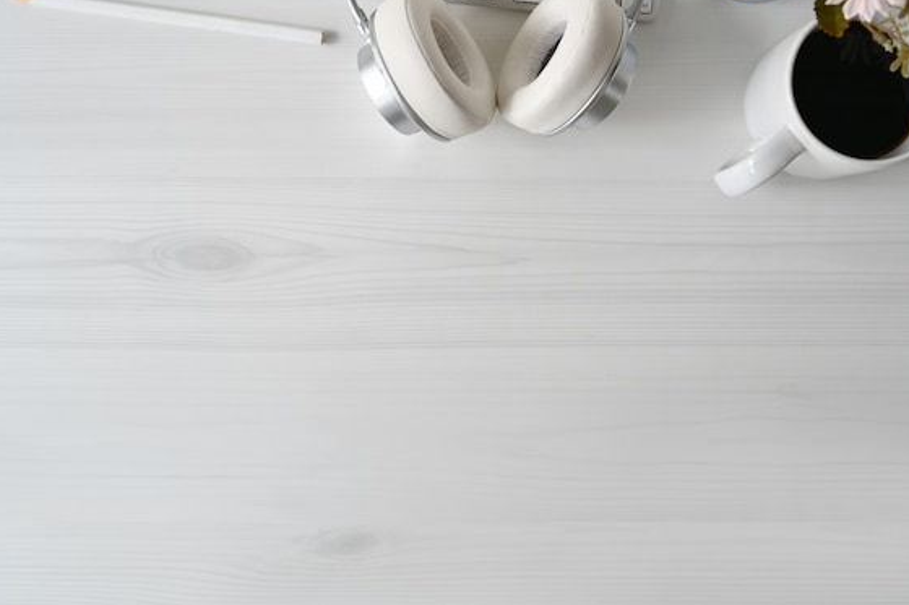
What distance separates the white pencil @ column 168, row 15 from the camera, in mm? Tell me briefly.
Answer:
Estimated at 595 mm.
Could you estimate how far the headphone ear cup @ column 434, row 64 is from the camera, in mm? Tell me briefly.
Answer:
Close to 539 mm.
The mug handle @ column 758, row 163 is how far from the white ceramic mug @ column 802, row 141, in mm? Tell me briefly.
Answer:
Straight line: 23 mm.
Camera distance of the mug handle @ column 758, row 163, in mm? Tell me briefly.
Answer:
563 mm.
